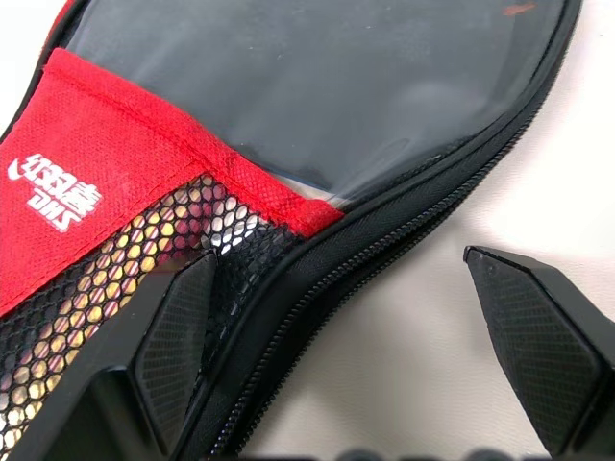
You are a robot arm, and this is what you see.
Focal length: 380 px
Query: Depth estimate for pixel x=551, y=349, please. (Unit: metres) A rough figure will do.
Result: 0.07 metres from the camera.
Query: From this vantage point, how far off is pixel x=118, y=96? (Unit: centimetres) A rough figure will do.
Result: 12 centimetres from the camera.
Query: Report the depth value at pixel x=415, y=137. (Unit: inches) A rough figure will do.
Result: I'd estimate 4 inches.
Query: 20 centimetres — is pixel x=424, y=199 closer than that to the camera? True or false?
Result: true
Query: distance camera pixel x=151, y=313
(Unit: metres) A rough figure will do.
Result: Around 0.07 metres.
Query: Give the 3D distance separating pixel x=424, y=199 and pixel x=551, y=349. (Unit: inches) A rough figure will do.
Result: Around 2 inches.
